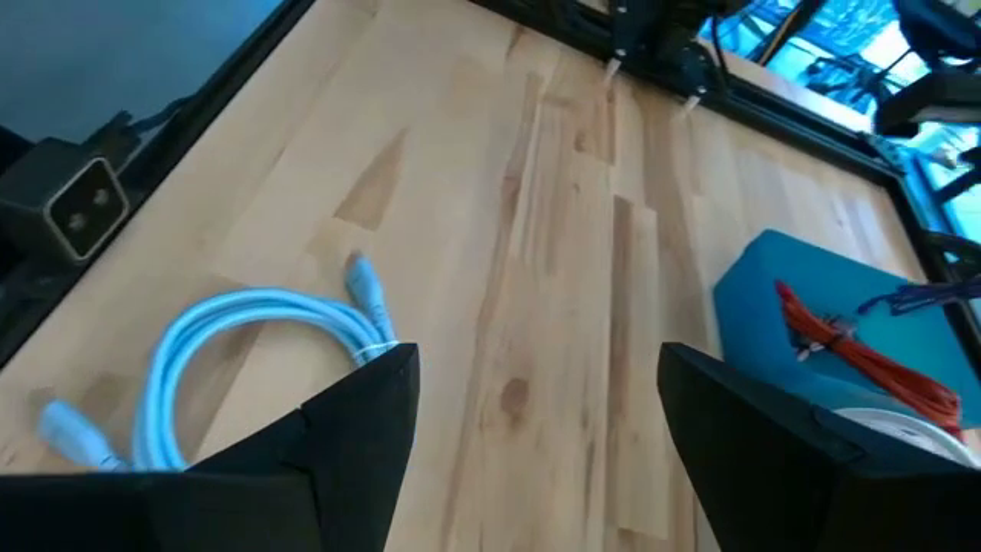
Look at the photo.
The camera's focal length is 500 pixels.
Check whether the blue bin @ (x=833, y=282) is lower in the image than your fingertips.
Nope.
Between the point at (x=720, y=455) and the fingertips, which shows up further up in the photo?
The fingertips.
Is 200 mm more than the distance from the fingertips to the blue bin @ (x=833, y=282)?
Nope.
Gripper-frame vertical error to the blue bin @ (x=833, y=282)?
Down 97 mm.
